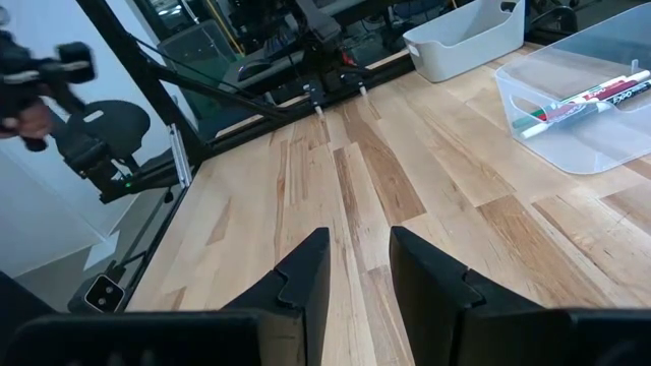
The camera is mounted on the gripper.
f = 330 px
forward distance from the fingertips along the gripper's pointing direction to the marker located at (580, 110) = 282 mm
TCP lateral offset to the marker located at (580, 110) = 271 mm right
